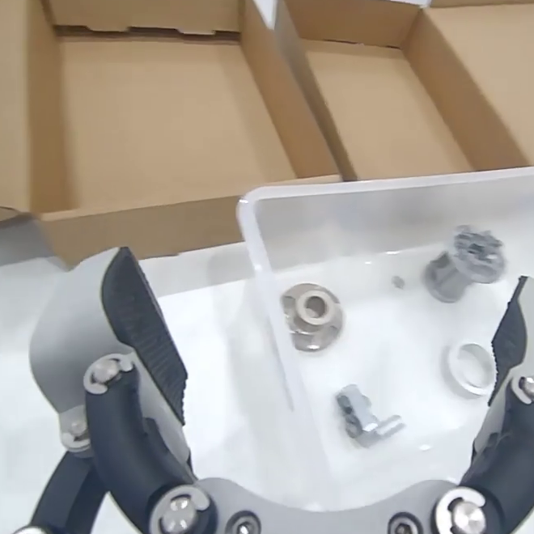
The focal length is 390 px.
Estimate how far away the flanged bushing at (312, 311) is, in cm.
31.7
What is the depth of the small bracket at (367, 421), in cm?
27.9
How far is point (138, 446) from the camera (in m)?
0.072
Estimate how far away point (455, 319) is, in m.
0.360
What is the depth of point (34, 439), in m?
0.242
